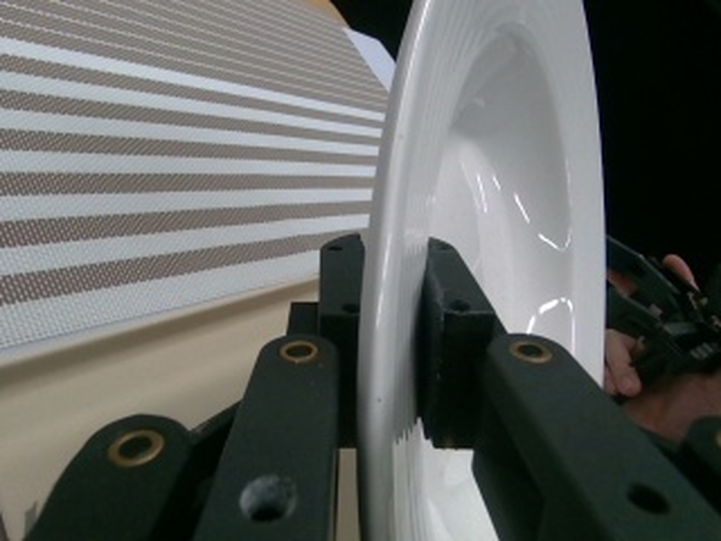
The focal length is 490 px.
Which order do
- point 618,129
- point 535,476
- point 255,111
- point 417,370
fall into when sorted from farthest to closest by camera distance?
point 618,129 → point 255,111 → point 417,370 → point 535,476

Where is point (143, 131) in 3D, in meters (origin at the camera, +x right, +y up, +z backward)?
(-0.112, 0.072, -0.246)

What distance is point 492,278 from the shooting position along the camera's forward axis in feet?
0.630

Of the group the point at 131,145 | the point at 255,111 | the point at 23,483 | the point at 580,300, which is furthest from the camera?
the point at 255,111

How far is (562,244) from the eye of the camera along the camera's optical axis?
199 millimetres

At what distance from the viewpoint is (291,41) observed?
0.440 m

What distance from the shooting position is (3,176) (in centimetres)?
18.1

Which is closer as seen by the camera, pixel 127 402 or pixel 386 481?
pixel 386 481

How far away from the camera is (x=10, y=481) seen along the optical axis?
131mm

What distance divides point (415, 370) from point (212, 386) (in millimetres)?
126

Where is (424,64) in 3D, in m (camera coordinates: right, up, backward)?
(0.010, 0.033, -0.078)

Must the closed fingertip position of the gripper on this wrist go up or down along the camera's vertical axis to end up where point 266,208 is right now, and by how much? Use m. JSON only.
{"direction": "up", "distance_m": 0.038}

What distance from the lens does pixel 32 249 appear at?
0.174 m

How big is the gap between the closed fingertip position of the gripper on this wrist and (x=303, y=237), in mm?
183

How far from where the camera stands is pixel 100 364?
0.164 metres

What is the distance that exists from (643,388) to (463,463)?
0.344 metres

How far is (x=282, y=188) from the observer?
303mm

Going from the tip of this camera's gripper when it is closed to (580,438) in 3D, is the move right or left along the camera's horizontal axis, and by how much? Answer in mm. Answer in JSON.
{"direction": "right", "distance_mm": 22}

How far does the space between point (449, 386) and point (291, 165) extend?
26.4 centimetres

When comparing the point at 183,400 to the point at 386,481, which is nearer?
the point at 386,481

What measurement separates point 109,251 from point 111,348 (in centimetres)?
4.8

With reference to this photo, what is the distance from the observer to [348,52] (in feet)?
1.701

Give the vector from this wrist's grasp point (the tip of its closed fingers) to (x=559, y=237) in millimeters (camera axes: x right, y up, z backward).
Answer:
(75, 15, -86)

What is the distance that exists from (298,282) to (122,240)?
0.085m

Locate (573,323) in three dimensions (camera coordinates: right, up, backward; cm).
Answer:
(8.4, -2.1, -19.8)

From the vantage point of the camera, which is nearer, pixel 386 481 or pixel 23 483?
pixel 386 481

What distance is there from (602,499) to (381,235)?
44 mm
